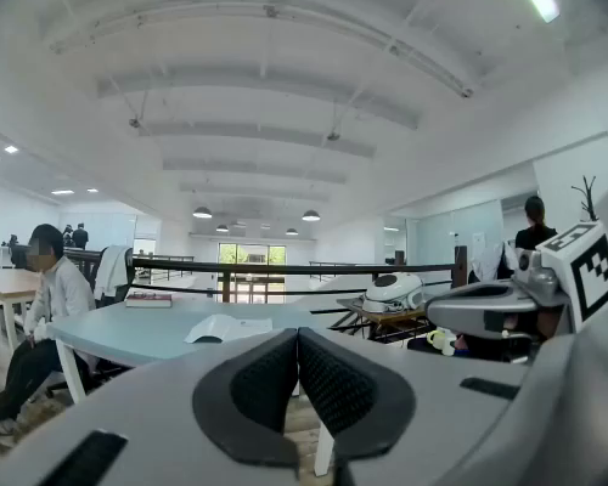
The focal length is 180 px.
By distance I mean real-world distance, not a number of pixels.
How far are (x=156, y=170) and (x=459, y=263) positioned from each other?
6815 millimetres

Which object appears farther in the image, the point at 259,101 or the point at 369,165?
the point at 369,165

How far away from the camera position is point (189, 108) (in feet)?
8.778

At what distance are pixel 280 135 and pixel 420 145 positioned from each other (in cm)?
297.1

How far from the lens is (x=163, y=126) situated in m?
2.939

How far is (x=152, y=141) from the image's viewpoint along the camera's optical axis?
339.9 cm

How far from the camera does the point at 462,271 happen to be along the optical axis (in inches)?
86.77

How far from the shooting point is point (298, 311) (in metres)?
1.105

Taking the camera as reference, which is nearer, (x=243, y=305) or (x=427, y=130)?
(x=243, y=305)

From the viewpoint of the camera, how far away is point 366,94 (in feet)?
8.178

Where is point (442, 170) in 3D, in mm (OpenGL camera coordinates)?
(2472, 1290, -2721)

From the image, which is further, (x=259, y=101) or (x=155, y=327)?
(x=259, y=101)

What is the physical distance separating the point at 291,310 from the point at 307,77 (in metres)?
3.183

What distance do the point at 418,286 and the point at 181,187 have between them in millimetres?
6617

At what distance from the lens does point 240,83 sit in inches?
82.43

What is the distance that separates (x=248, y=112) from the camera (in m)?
3.055

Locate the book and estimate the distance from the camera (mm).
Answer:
(225, 329), 694 mm

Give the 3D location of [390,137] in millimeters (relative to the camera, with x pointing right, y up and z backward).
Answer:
(1994, 2395, -3633)
